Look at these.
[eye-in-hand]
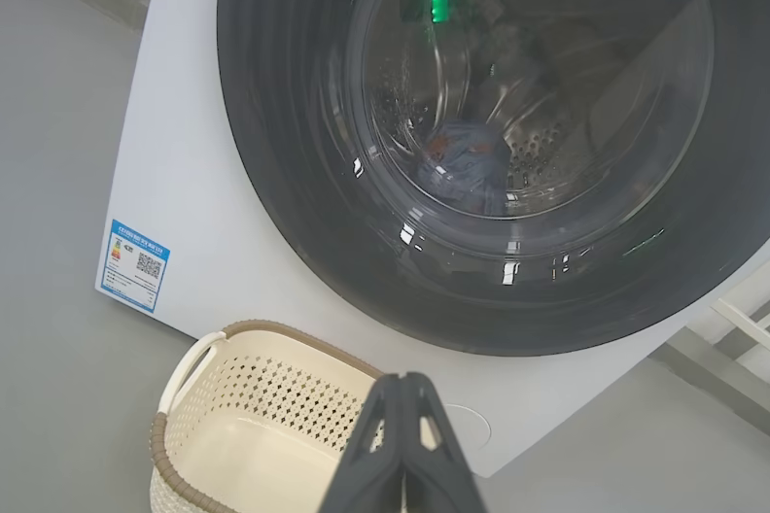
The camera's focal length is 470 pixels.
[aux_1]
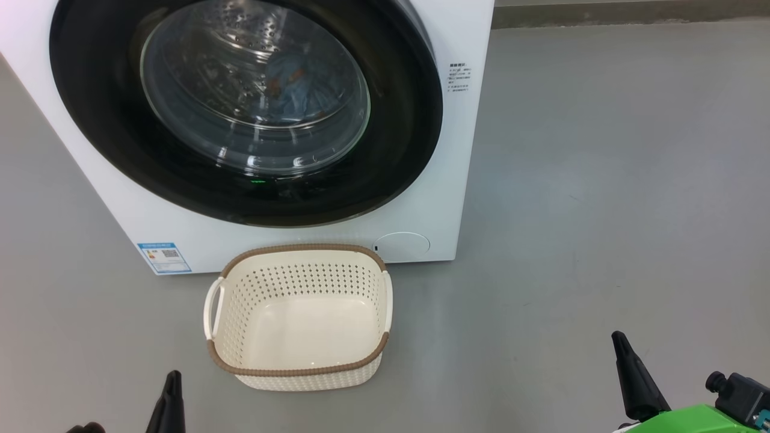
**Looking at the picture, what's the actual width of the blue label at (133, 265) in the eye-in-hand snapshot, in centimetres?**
7.1

